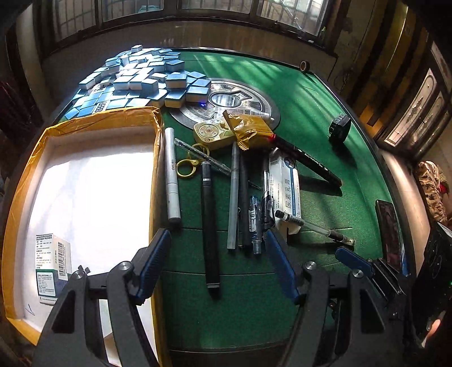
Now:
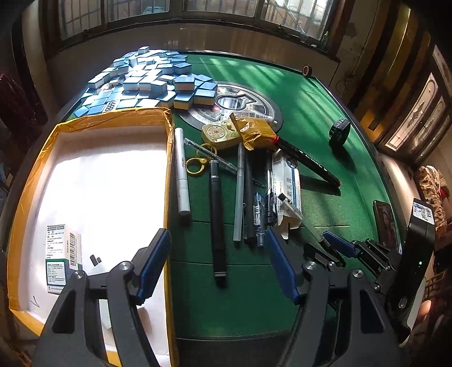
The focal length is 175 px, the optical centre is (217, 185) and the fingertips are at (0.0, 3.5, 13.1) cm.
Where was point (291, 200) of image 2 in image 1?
[290, 203]
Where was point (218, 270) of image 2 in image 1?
[211, 281]
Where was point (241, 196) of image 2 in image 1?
[235, 199]
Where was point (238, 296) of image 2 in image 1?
[233, 307]
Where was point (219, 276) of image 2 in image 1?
[212, 287]
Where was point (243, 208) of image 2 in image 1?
[238, 213]
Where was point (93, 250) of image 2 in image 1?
[81, 259]
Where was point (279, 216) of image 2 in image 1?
[277, 221]
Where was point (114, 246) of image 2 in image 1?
[103, 255]
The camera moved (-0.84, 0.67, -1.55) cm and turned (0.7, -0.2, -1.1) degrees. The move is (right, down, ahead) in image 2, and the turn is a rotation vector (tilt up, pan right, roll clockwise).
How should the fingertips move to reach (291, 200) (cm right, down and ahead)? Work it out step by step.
Same point in image 1: (290, 203)
Lens distortion: small
Without the rotation = (290, 203) rotated by (-0.7, 0.2, 1.1) degrees = (290, 207)
Parallax in y = 207 - 200 = 7 px, too small to triangulate
Depth ~ 21.1 cm
Right of the camera ~ 9.6 cm
Down from the camera ~ 1.9 cm
From the fingertips = (right, down, depth) - fingertips = (9.6, 1.9, 21.1) - (0.0, 3.5, 13.1) = (9.6, -1.6, 8.0) cm
Would closing now pinch that exact spot? no
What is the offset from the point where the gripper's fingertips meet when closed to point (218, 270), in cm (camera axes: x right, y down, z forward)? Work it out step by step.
Same point in image 1: (211, 281)
Lens distortion: too large to triangulate
Depth ~ 16.1 cm
Right of the camera ~ 0.2 cm
Down from the camera ~ 8.5 cm
From the fingertips = (right, down, depth) - fingertips = (0.2, 8.5, 16.1) - (0.0, 3.5, 13.1) = (0.2, 5.0, 3.0) cm
Would closing now pinch that exact spot? no
